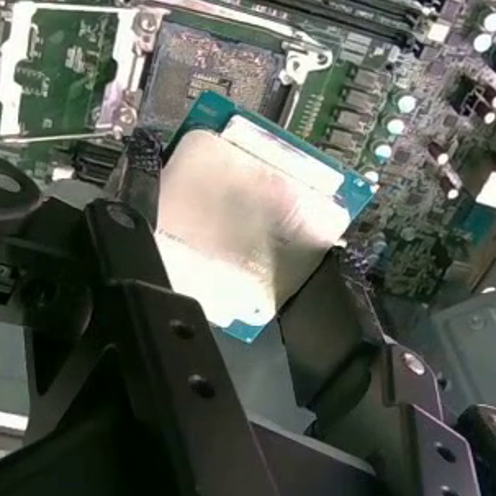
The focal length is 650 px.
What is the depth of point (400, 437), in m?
0.094
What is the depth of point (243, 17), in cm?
29.1
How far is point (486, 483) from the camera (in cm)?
10.4
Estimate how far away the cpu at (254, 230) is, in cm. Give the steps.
Actual size ≈ 4.3 cm
Edges: (161, 174), (316, 268)
Size in the image = sqrt((316 - 161)^2 + (268 - 174)^2) = 181 px
Distance from the camera = focal length * actual size / size in the image = 650 * 4.3 / 181 = 15.4 cm
